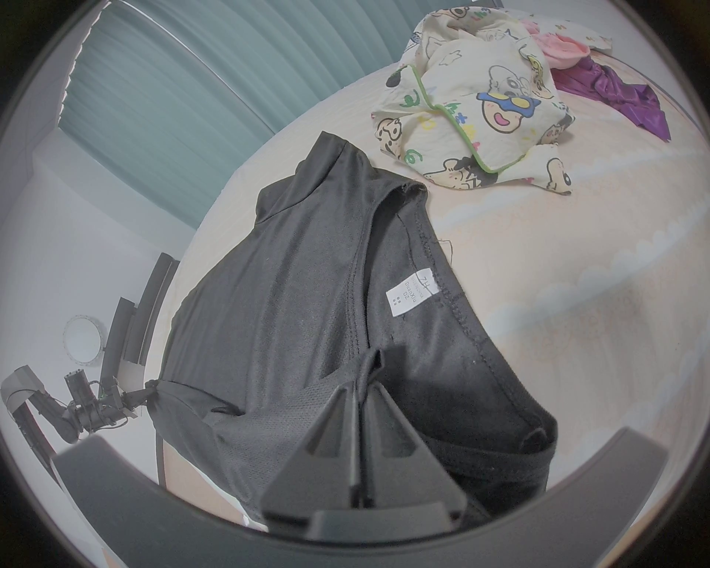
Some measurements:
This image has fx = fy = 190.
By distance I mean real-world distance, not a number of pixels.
Between point x=214, y=155 and point x=204, y=184, what's the distance?
393 mm
Between point x=480, y=144 and point x=301, y=132, what's the distance?
647 mm
Between point x=449, y=227 and point x=251, y=145, what's the distance?
1811 mm
Give me the depth of point x=449, y=227.
120 mm
If you measured from the camera, would point x=301, y=132 or point x=480, y=144 be closer?
point x=480, y=144
Range to point x=214, y=155?
1263 mm
